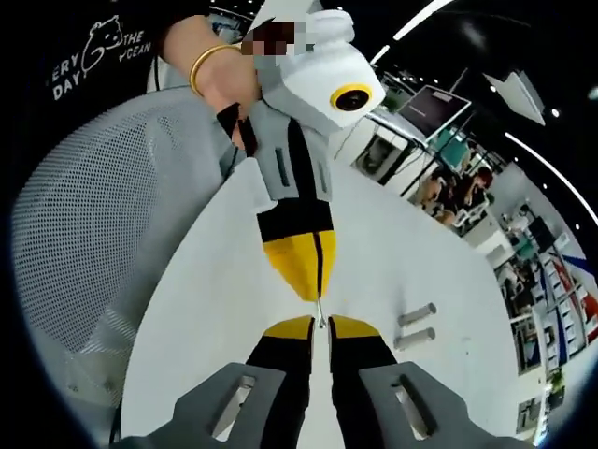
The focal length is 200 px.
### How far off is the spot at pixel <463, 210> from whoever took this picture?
69.4 in

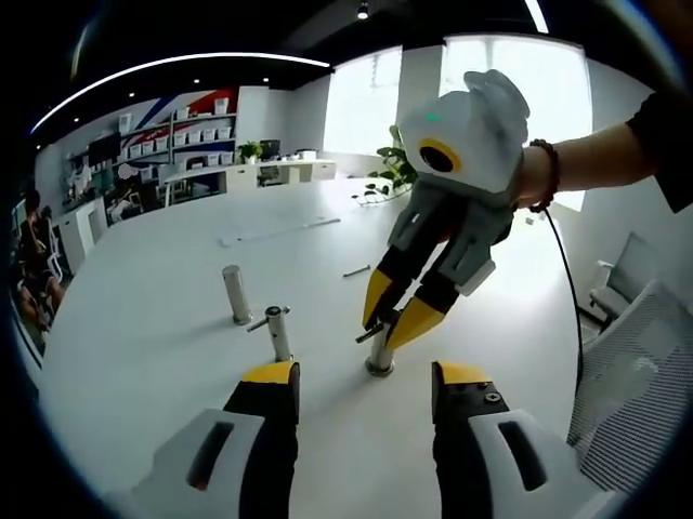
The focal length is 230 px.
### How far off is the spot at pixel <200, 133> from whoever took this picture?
130.2 in

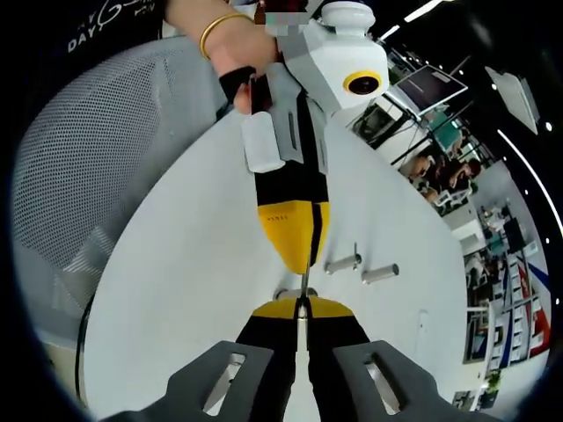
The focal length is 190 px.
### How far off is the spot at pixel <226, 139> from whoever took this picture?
11.0 in

